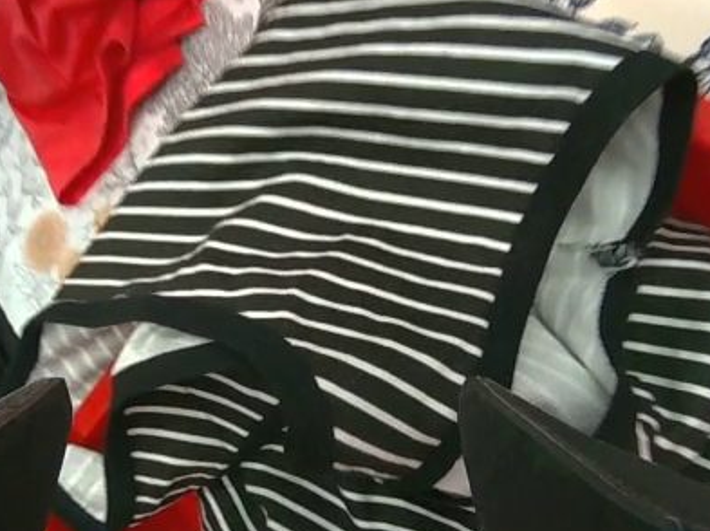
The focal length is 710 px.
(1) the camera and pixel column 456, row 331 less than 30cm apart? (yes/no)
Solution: Yes.
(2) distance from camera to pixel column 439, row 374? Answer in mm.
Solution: 197mm.
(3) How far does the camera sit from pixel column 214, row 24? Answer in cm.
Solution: 42.9cm.
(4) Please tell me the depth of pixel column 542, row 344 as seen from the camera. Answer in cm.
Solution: 21.6cm.
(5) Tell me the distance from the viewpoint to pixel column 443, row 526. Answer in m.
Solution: 0.247m.
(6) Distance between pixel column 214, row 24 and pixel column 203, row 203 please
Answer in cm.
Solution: 22.5cm.
